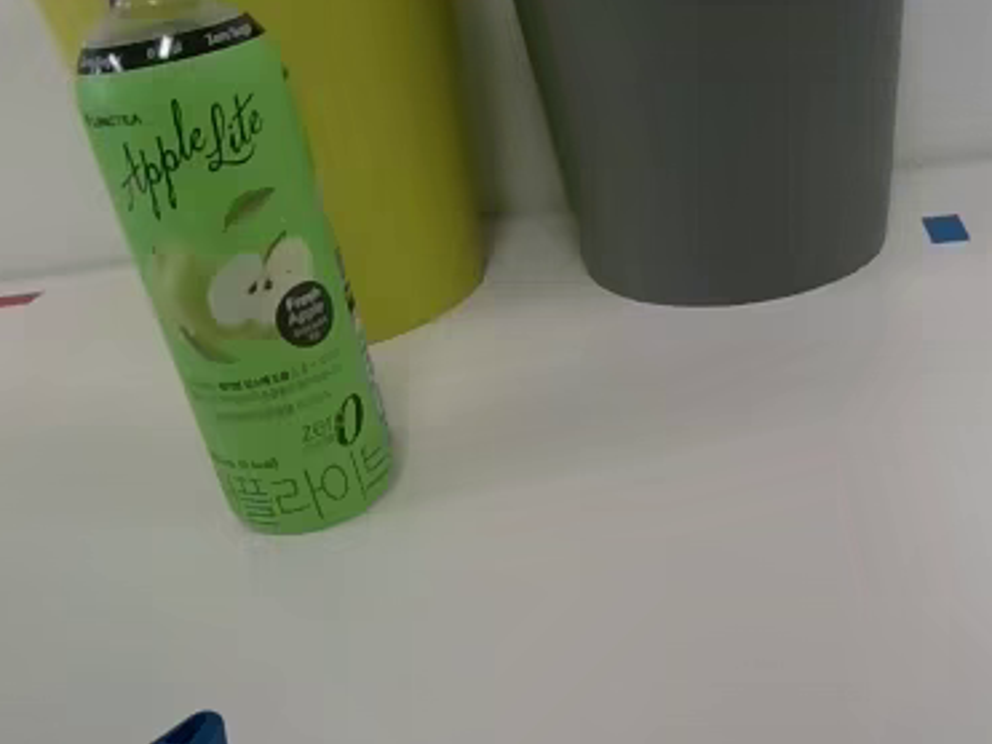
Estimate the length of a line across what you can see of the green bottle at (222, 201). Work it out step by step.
Physical size ≈ 5.9 cm
Opposite edges: (127, 234), (312, 172)
Size in the image = √((312 − 127)² + (234 − 172)²) = 195 px
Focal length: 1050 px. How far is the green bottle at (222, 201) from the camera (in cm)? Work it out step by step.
Depth = focal length × physical size / size in the image = 1050 × 5.9 / 195 = 31.8 cm
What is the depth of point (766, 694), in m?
0.274
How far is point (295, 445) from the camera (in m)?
0.353
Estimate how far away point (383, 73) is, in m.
0.460
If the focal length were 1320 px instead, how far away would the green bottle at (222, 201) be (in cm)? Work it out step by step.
Depth = focal length × physical size / size in the image = 1320 × 5.9 / 195 = 39.9 cm
